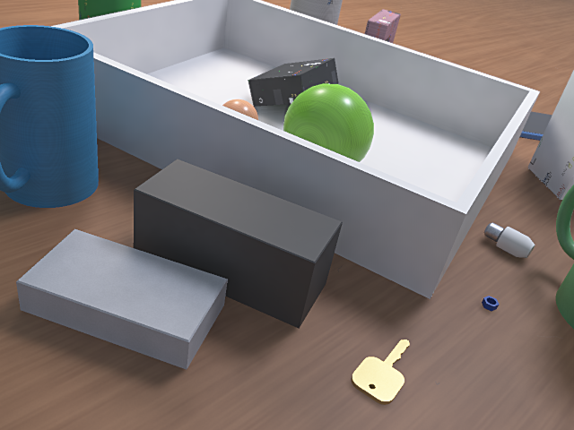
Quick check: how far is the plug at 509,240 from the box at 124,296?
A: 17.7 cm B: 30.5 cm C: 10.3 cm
B
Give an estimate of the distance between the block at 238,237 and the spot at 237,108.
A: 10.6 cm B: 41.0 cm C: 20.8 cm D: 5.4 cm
C
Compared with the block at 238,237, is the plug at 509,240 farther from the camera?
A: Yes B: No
A
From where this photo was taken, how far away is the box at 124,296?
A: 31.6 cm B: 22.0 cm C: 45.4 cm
A
